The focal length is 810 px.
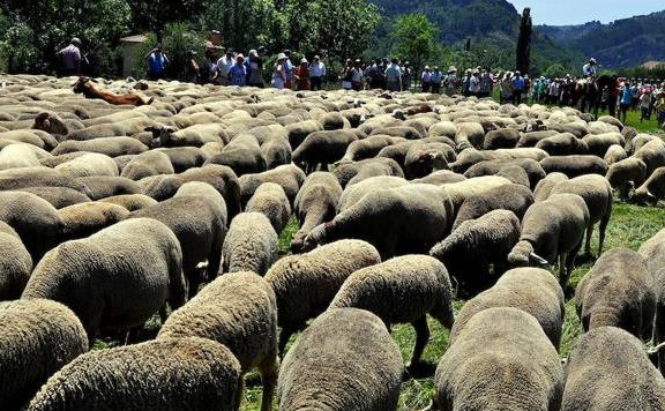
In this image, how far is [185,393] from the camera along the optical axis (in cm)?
522

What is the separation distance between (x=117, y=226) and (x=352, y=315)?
309 centimetres

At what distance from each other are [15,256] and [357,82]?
29.1 metres

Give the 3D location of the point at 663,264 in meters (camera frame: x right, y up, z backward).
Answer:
(3.62, -0.65, -8.86)

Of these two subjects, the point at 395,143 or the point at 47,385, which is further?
the point at 395,143

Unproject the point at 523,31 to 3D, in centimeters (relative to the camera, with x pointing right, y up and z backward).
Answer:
(1779, 1618, -7533)

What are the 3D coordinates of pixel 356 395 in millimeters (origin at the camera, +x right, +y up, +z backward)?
(160, -1285, -5458)

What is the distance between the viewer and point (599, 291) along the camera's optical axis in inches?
317

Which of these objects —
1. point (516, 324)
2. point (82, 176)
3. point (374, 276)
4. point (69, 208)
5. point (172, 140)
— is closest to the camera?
point (516, 324)

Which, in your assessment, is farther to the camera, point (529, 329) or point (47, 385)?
point (529, 329)

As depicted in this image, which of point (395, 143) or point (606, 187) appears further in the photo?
point (395, 143)

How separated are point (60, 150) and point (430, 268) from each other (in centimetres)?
818

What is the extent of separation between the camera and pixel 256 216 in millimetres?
9944

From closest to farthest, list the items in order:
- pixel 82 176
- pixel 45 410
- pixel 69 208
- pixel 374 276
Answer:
pixel 45 410, pixel 374 276, pixel 69 208, pixel 82 176

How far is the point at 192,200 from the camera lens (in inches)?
384

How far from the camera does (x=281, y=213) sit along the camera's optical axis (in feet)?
36.6

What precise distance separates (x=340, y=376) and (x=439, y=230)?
5.93 meters

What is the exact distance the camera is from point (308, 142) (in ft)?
55.7

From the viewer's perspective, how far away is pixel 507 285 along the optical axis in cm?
770

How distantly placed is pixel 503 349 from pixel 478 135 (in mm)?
14092

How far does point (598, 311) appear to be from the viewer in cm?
775

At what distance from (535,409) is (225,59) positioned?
1082 inches

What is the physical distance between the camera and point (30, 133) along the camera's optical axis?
47.3ft
